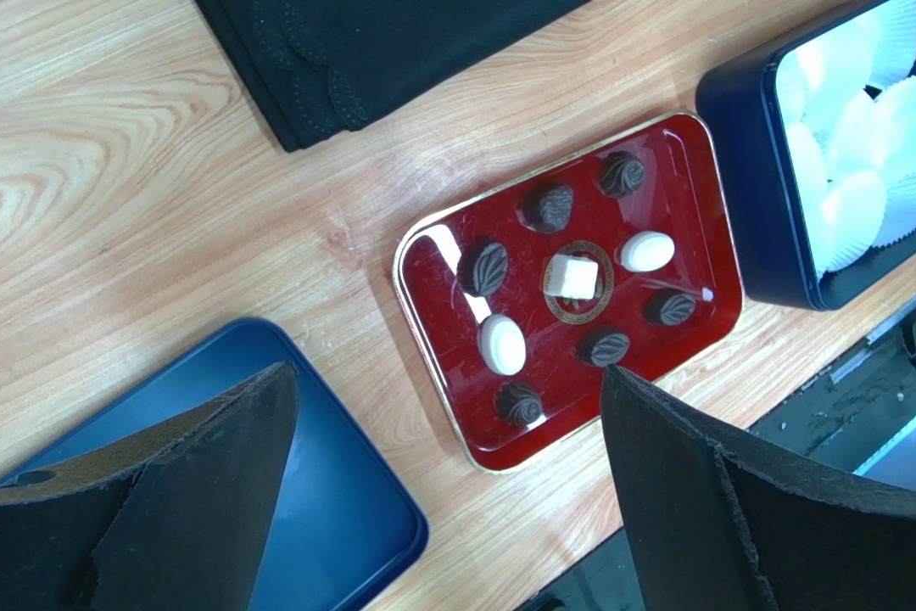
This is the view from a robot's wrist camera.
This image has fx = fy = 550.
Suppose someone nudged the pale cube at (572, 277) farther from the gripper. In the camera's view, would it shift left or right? right
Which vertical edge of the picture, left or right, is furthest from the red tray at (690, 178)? left
